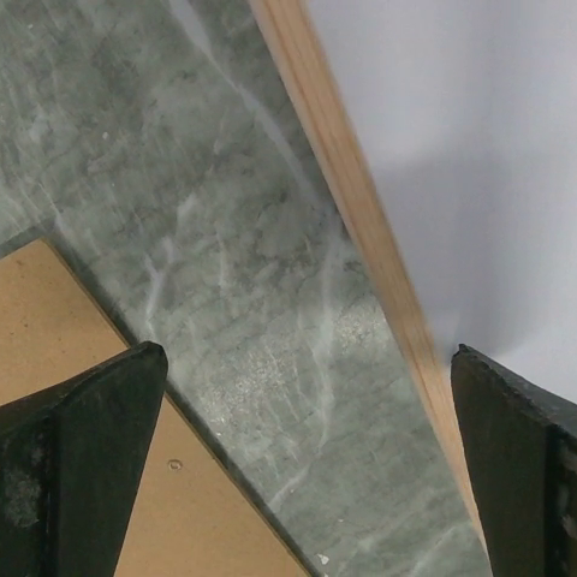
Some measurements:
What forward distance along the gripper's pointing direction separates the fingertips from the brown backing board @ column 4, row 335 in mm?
The forward distance from the fingertips along the gripper's axis to the brown backing board @ column 4, row 335 is 9 mm.
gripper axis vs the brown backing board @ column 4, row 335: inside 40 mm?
no
